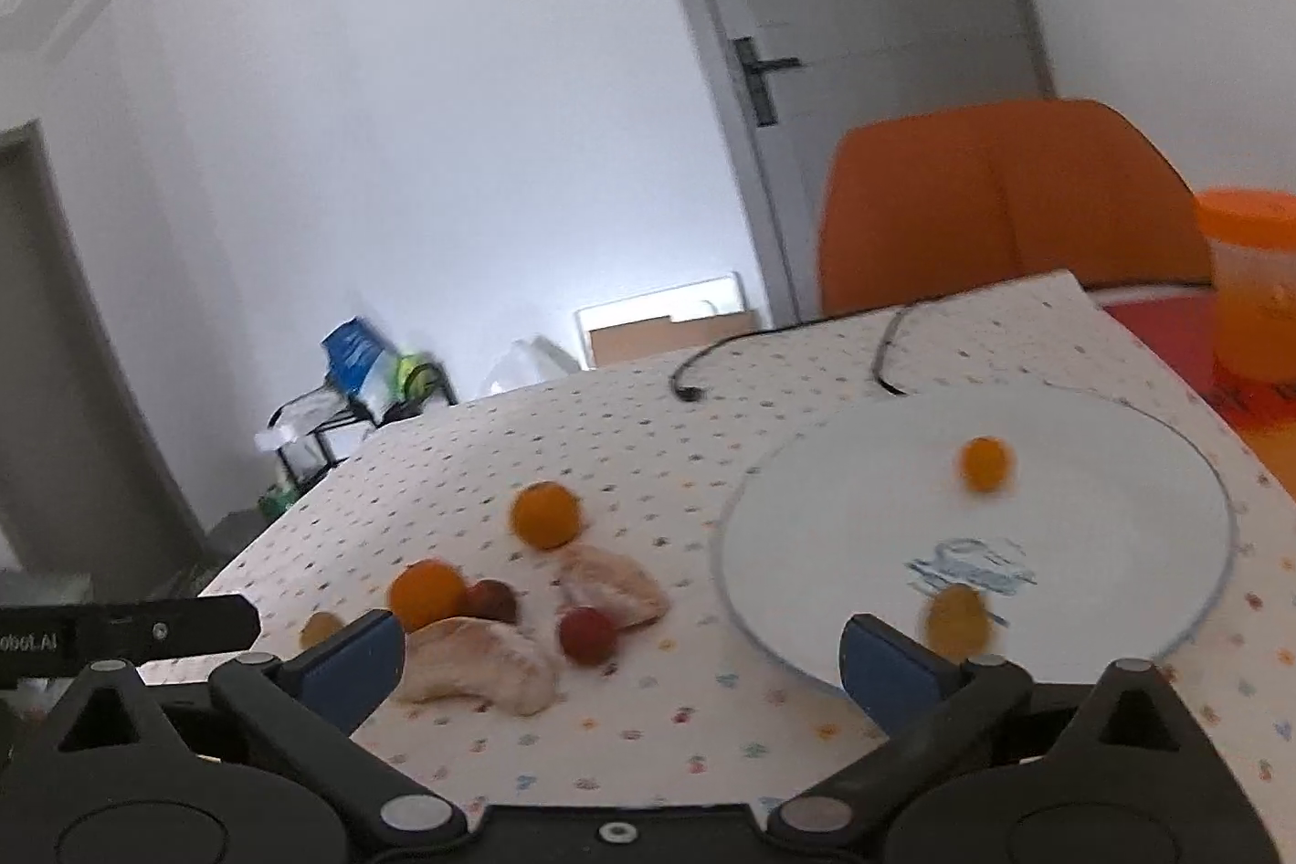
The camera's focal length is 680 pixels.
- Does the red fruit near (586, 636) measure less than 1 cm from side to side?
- no
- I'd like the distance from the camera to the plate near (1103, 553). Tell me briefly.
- The plate near (1103, 553) sits about 21.9 cm away.
